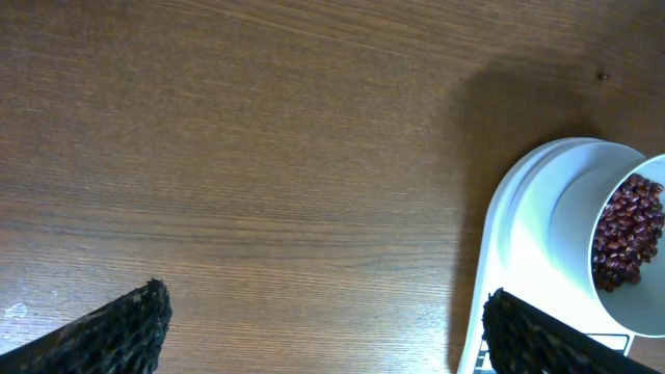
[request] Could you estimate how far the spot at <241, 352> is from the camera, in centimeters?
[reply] 26.2 centimeters
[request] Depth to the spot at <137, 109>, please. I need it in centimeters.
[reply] 23.3 centimeters
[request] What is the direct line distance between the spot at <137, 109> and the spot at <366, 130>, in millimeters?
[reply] 164 millimeters
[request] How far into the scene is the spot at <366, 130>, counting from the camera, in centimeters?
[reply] 26.1 centimeters
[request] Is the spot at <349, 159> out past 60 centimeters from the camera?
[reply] no
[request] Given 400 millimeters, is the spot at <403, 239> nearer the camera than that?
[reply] yes
